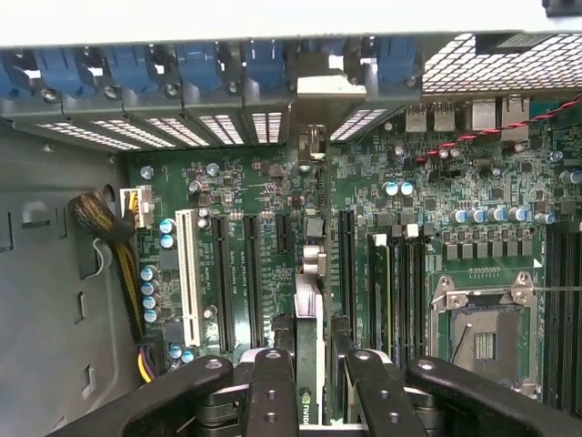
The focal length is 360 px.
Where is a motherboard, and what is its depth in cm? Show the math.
Location: (443, 241)
Edges: (139, 259), (571, 259)
Size in pixels = 571 - 139 = 432 px
Real size ≈ 29.1 cm
Depth = focal length · real size / size in pixels = 360 · 29.1 / 432 = 24.2 cm
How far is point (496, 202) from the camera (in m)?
0.240
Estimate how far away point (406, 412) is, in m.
0.077
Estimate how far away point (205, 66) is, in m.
0.108
